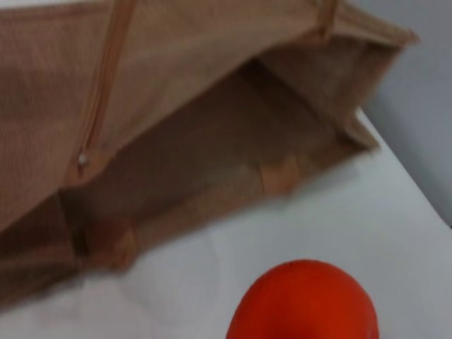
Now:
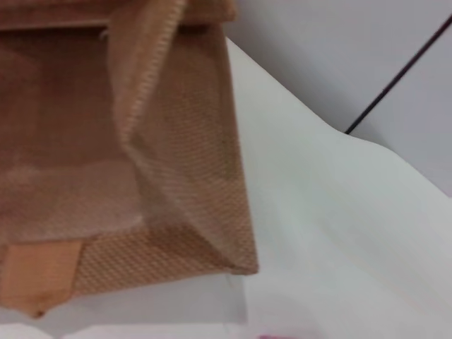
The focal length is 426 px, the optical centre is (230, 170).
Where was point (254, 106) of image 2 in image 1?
[394, 194]
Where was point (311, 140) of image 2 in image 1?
[431, 231]
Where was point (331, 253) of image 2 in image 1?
[432, 317]
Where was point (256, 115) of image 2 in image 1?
[395, 202]
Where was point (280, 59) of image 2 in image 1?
[416, 161]
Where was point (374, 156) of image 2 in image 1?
out of view
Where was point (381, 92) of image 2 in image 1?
out of view
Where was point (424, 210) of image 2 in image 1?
out of view
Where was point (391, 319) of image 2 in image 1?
out of view
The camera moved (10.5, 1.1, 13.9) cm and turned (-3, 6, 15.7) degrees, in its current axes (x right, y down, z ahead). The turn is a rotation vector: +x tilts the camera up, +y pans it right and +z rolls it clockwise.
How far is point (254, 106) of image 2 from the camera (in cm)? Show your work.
In image 1: (394, 194)
Lens distortion: small
With the camera's turn undone = (394, 194) rotated by (3, -6, -15.7) degrees = (343, 134)
Parallax in x = 343 − 254 = 89 px
Pixels from centre = 343 − 230 = 113 px
Depth = (focal length × move right − pixels from centre × move ahead) ÷ parallax = (426 × 10.5 − 113 × 13.9) ÷ 89 = (4473 − 1570.7) ÷ 89 = 2902.3 ÷ 89 = 32.6 cm
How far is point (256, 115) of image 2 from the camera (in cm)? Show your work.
In image 1: (395, 202)
Lens distortion: small
With the camera's turn undone = (395, 202) rotated by (3, -6, -15.7) degrees = (345, 141)
Parallax in x = 345 − 256 = 89 px
Pixels from centre = 345 − 230 = 115 px
Depth = (focal length × move right − pixels from centre × move ahead) ÷ parallax = (426 × 10.5 − 115 × 13.9) ÷ 89 = (4473 − 1598.5) ÷ 89 = 2874.5 ÷ 89 = 32.3 cm
